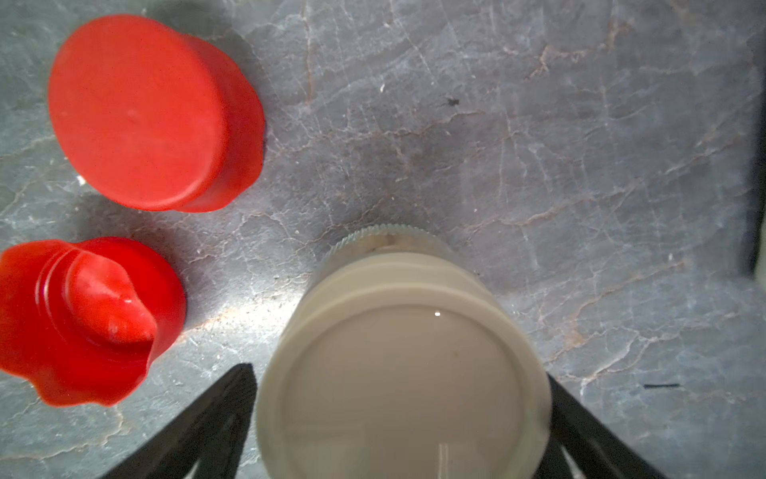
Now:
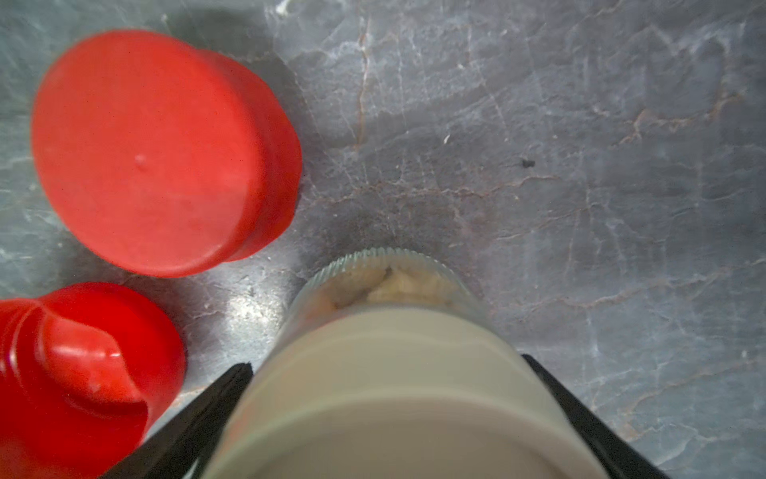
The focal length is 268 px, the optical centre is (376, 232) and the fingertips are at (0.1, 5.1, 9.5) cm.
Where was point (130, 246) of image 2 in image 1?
[128, 185]
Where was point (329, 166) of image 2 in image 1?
[287, 120]
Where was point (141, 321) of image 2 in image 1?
[146, 261]
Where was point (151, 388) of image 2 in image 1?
[162, 324]
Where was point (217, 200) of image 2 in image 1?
[191, 140]
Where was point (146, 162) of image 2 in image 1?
[135, 115]
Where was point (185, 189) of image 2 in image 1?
[166, 134]
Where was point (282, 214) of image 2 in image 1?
[251, 161]
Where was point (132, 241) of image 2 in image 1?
[130, 181]
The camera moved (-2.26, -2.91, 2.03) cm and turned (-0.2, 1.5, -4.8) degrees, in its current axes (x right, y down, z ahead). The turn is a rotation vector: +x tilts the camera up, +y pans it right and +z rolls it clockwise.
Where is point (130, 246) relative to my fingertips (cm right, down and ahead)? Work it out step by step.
In image 1: (128, 185)
Lens distortion: small
With the camera's turn undone = (128, 185) rotated by (0.2, -1.5, 4.8) degrees = (119, 161)
Parallax in y = 161 - 246 = -85 px
Pixels from centre = 161 - 232 = -71 px
Depth = (focal length · move down - pixels from centre · move ahead) / parallax = (268 · (-2.91) - (-71) · 2.03) / (-85) = (-779.88 - (-144.13)) / (-85) = -635.75 / (-85) = 7.5 cm
Right of the camera = (x - centre x) · depth / focal length = (130 - 376) · 7.5 / 268 = -6.9 cm
Down from the camera = (y - centre y) · depth / focal length = (246 - 232) · 7.5 / 268 = 0.4 cm
Offset = (right, down, depth) - fingertips = (-6.9, 0.4, 7.5) - (0.1, 5.1, 9.5) = (-7.0, -4.7, -2.0) cm
Between the fingers? no
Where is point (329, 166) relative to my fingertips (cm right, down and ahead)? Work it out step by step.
In image 1: (287, 120)
Lens distortion: small, but non-square pixels can throw off triangulation
Estimated depth ≈ 10.6 cm
Right of the camera ≈ -1.9 cm
Down from the camera ≈ -2.4 cm
Offset = (right, down, depth) - fingertips = (-1.9, -2.4, 10.6) - (0.1, 5.1, 9.5) = (-2.0, -7.5, 1.1) cm
Between the fingers? no
